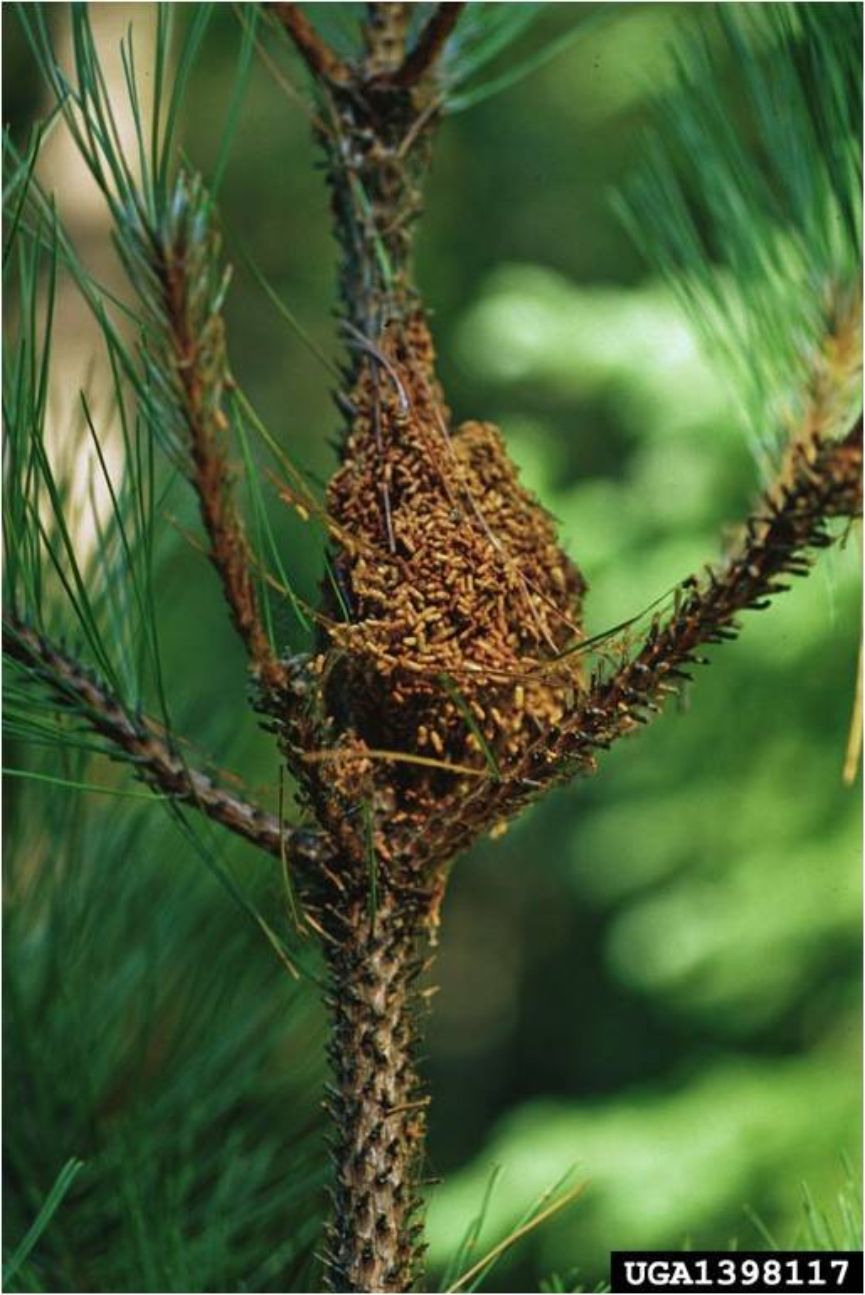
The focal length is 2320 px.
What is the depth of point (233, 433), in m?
0.359
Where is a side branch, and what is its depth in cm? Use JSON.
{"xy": [206, 409], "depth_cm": 35.2}
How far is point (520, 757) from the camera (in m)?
0.366
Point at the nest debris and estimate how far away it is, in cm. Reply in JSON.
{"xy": [443, 584], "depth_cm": 36.4}
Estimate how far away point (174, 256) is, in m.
0.342
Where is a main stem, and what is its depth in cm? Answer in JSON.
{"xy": [371, 872], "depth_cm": 35.8}
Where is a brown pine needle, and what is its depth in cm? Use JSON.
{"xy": [399, 761], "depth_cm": 37.6}
